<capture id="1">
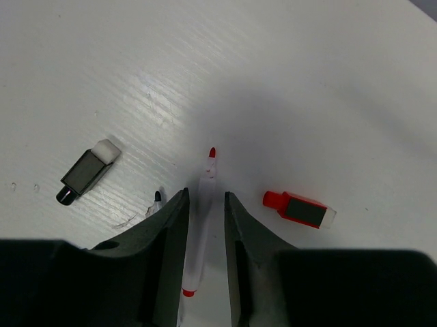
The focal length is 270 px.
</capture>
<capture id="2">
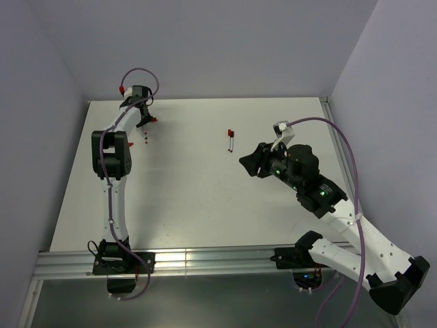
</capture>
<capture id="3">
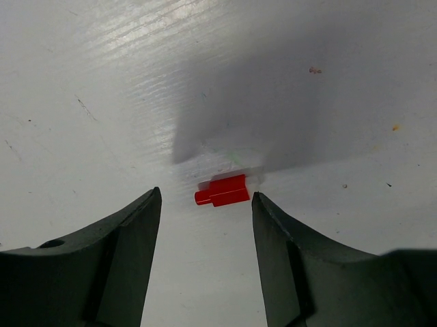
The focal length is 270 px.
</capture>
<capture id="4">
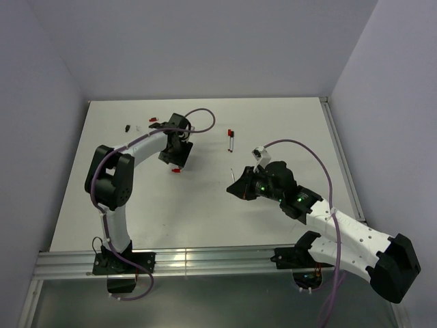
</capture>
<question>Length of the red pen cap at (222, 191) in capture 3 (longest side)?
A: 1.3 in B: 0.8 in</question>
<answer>A</answer>
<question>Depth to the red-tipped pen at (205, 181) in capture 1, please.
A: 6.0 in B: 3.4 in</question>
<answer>A</answer>
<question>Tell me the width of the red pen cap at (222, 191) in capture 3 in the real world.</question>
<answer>0.7 in</answer>
